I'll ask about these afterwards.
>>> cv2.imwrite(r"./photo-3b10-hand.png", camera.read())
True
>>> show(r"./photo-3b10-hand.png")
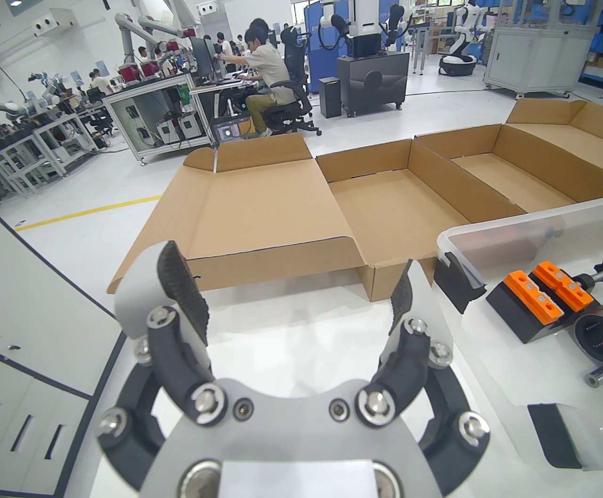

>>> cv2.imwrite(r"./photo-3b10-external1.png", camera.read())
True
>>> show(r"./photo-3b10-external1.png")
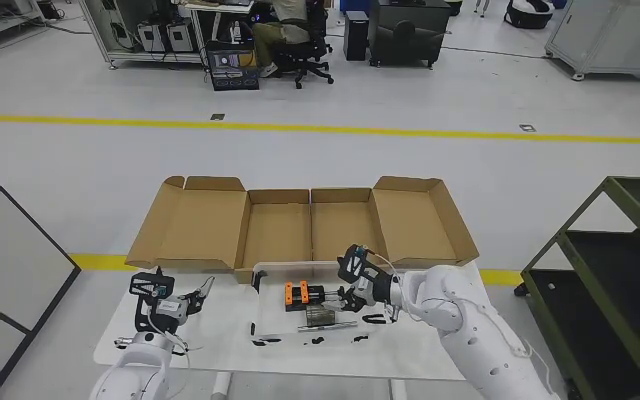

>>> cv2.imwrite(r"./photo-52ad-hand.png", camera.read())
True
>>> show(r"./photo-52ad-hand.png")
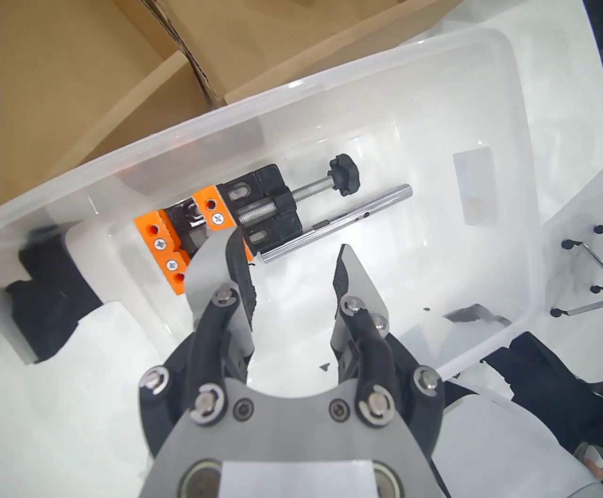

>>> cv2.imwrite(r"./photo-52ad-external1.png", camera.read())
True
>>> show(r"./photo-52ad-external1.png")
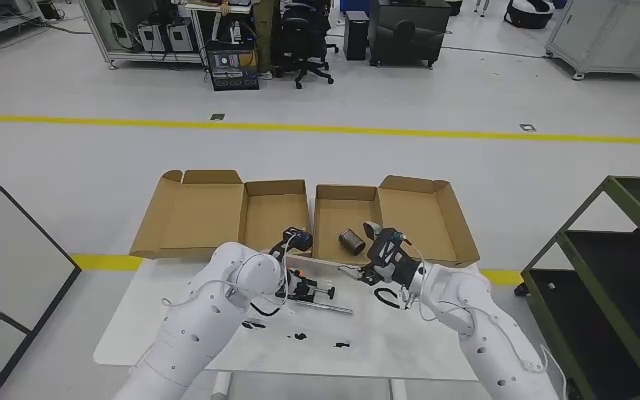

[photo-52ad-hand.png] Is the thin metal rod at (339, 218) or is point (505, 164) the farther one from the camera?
thin metal rod at (339, 218)
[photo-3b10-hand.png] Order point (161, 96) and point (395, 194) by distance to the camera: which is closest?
point (395, 194)
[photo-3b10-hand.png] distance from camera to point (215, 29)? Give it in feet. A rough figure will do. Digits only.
15
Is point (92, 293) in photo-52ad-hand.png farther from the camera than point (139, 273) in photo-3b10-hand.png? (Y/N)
Y
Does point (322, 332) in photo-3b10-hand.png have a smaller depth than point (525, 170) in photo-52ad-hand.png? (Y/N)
N
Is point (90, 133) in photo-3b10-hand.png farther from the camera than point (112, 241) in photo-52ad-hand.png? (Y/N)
Y
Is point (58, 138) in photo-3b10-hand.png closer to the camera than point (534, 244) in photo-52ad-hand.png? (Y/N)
N
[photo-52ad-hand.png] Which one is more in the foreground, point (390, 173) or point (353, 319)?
point (353, 319)
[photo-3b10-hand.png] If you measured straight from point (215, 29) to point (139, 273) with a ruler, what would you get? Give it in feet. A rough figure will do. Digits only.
22
